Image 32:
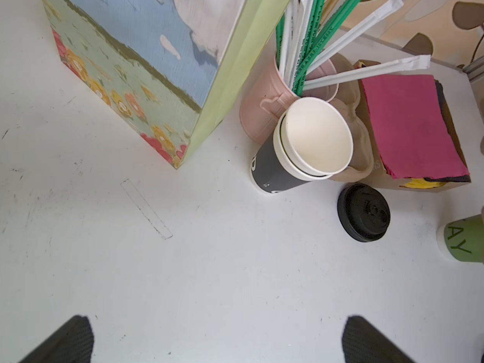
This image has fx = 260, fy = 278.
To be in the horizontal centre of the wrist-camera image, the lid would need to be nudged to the left.
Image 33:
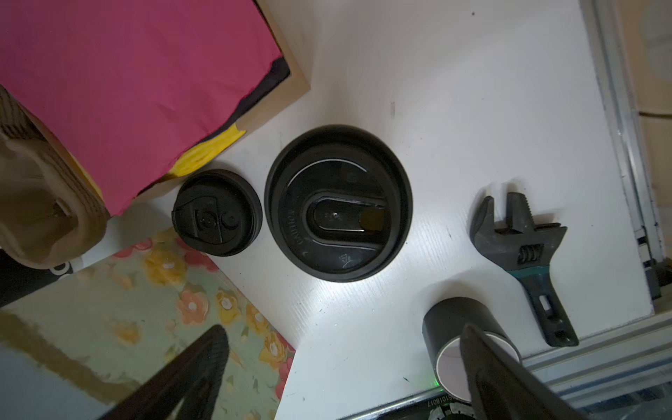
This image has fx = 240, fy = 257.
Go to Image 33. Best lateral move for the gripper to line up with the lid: left.
